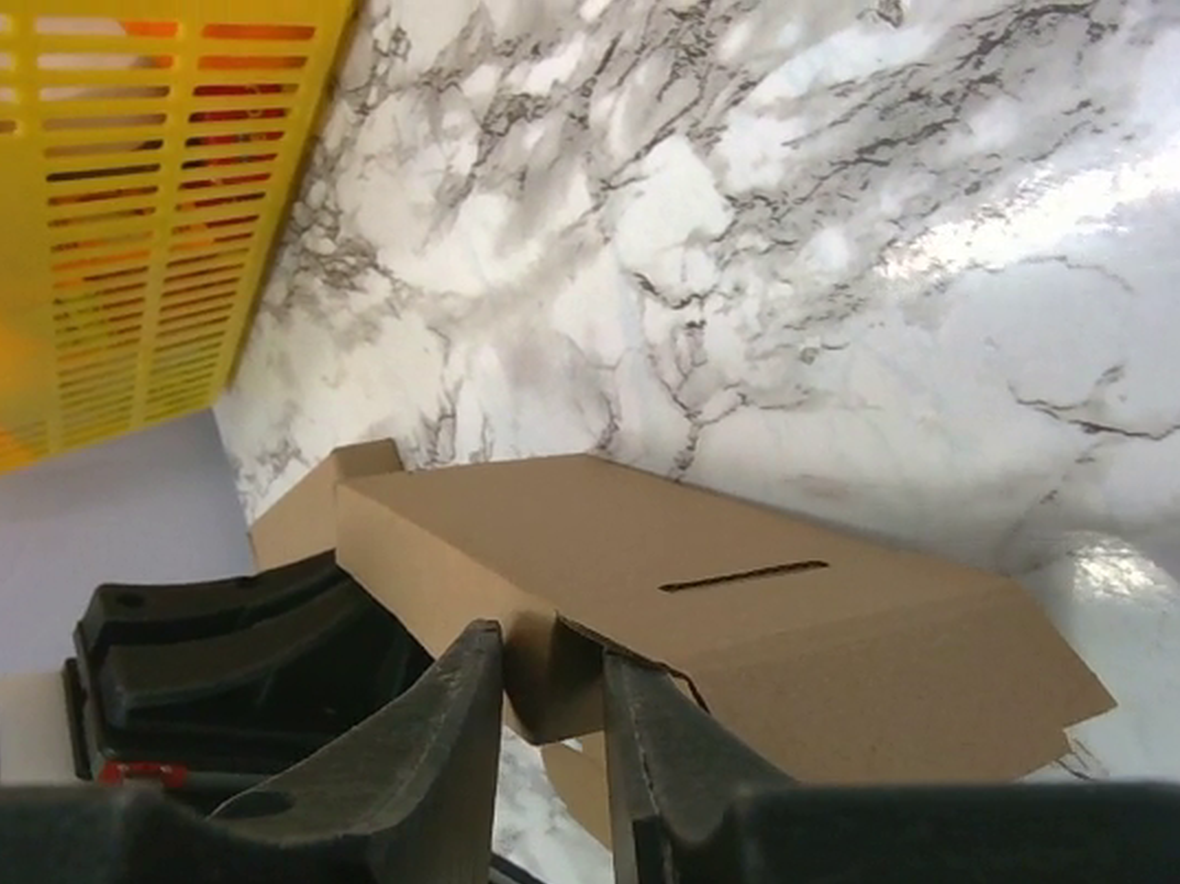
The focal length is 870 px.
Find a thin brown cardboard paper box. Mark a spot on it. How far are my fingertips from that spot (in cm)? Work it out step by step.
Where the fingertips would meet: pixel (552, 642), depth: about 14.9 cm
Thin brown cardboard paper box: pixel (869, 665), depth: about 14.3 cm
Ahead = object depth - fingertip depth = 14.3 - 14.9 = -0.6 cm
Right of the fingertips: about 5.3 cm
Down from the fingertips: about 0.3 cm
Distance = sqrt(ahead^2 + right^2 + down^2) = sqrt((-0.6)^2 + 5.3^2 + 0.3^2) = 5.3 cm
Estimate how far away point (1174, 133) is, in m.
0.133
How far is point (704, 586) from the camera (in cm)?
16.3
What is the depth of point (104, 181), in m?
0.329
